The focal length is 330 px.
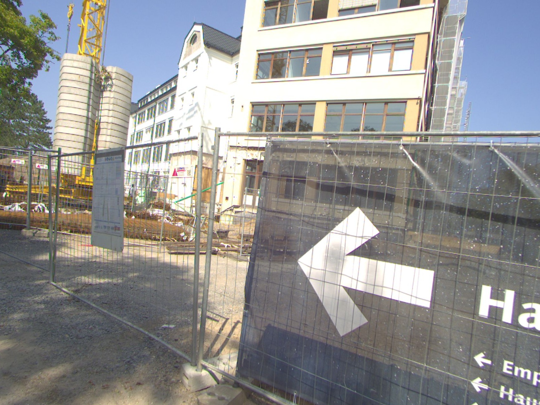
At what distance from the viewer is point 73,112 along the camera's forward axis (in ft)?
47.0

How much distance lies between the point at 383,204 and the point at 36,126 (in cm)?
7895

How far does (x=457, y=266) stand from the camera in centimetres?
193

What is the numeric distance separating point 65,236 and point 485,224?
9.60 m

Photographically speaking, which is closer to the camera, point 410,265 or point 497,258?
point 497,258

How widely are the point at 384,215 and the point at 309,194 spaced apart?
1.72ft

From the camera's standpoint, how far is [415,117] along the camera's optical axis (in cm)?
209

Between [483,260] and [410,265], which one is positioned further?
[410,265]

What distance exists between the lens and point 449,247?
1.96 meters

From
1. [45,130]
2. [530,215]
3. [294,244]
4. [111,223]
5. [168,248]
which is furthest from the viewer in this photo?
[45,130]

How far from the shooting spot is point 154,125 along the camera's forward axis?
196 feet

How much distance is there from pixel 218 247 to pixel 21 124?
238 ft

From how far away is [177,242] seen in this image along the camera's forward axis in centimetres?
1047

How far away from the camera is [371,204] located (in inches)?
86.9

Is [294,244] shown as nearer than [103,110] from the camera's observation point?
Yes

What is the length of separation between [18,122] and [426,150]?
259ft

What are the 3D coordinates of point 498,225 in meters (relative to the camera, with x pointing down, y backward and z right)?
(0.13, -1.88, 1.26)

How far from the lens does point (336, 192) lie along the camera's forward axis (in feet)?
7.60

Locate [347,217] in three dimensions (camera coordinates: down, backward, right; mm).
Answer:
(101, -2265, 521)

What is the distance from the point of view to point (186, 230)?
40.7ft

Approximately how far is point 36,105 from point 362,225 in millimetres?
82284

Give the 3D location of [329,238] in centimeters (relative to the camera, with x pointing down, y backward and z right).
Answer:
(24, -230, 41)

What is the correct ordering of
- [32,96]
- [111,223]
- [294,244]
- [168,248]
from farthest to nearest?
[32,96] → [168,248] → [111,223] → [294,244]
